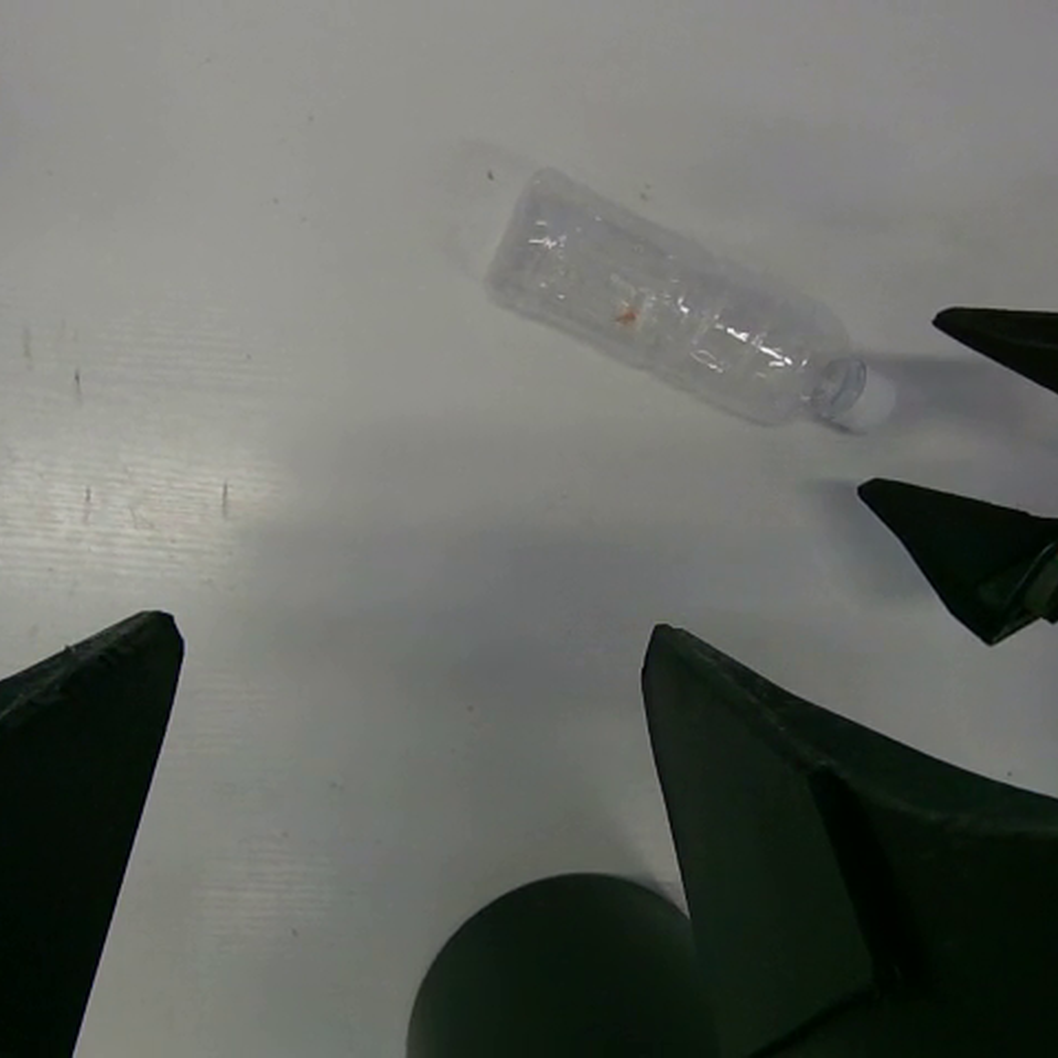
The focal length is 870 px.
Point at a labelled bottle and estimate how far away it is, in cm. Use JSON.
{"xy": [583, 265], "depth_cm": 44.0}
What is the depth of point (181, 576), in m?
0.417
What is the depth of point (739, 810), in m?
0.103
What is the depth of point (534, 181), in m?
0.435
